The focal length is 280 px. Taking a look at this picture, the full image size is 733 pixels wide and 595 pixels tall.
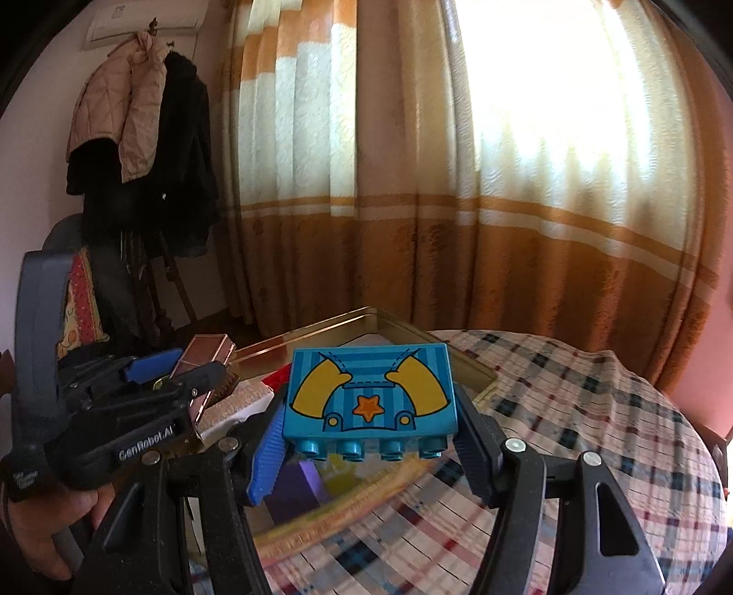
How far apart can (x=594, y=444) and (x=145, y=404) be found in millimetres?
369

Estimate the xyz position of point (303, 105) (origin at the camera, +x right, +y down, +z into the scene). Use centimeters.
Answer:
(-24.1, -76.4, 79.1)

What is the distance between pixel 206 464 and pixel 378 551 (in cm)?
15.7

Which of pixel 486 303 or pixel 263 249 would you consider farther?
pixel 263 249

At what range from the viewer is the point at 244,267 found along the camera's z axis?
4.669 ft

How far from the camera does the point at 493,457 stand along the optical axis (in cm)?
6.8

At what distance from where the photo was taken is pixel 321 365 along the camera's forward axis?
4.30 inches

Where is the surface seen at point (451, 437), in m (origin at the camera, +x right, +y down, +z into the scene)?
(0.029, 0.043, 0.090)

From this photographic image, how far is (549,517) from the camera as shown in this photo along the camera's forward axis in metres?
0.145

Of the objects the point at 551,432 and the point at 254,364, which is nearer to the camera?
the point at 551,432

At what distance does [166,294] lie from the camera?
3.964 ft

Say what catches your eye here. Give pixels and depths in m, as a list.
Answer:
- purple block (298, 490): 0.144 m
- checked tablecloth (572, 411): 0.242 m
- blue toy block (369, 389): 0.101 m

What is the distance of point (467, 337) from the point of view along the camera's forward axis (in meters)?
0.388

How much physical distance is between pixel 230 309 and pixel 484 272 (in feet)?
5.150

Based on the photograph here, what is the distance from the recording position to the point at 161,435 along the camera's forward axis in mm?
95

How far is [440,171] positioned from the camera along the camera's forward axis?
63.1 cm

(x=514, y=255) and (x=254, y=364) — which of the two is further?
(x=514, y=255)

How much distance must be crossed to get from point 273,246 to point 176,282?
49.5cm
